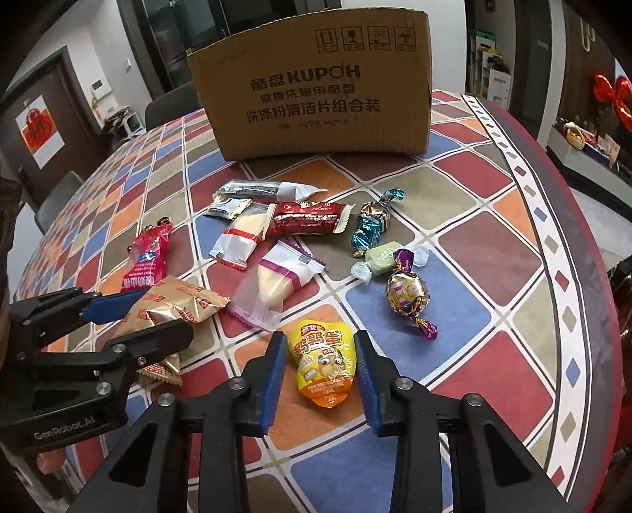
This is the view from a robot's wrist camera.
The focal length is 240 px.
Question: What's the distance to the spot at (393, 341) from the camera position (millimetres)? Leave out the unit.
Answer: 124

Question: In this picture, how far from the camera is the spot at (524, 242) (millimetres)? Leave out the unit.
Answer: 141

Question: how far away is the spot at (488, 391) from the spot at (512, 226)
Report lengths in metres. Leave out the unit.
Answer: 0.134

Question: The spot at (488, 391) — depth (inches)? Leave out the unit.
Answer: 3.8

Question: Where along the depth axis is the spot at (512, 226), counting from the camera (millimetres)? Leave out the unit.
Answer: 151

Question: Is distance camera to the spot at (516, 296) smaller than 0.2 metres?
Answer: Yes

